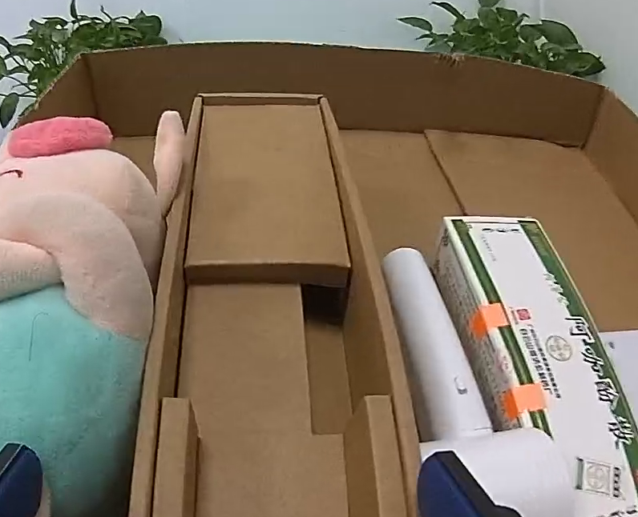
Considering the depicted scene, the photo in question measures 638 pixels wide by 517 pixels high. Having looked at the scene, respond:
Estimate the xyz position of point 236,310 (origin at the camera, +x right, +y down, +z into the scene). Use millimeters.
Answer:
(-34, 21, 198)

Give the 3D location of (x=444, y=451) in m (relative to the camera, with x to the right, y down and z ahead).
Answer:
(0.030, 0.043, 0.104)

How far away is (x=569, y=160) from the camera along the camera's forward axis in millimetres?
403

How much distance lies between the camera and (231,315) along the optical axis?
7.70 inches

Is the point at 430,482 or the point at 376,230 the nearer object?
the point at 430,482

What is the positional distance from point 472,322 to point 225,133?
0.16 metres

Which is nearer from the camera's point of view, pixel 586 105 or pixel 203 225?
pixel 203 225

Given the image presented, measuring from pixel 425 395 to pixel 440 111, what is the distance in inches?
11.00

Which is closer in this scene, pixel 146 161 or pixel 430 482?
pixel 430 482

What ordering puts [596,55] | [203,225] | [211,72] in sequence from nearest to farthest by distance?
[203,225], [211,72], [596,55]

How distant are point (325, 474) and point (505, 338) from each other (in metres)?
0.10

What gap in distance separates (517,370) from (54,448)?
6.83 inches

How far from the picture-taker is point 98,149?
0.18m

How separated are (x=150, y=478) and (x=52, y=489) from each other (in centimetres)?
2.7

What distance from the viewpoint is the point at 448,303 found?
24.9 centimetres

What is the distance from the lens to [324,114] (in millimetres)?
282

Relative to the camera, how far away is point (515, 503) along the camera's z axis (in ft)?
0.43

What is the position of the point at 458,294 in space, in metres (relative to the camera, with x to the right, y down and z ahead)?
(0.070, 0.016, 0.239)

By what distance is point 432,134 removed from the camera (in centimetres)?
39.7

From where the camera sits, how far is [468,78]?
378mm

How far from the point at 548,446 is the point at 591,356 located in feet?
0.23

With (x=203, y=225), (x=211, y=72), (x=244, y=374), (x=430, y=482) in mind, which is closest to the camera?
(x=430, y=482)

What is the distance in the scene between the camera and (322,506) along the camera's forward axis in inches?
5.67
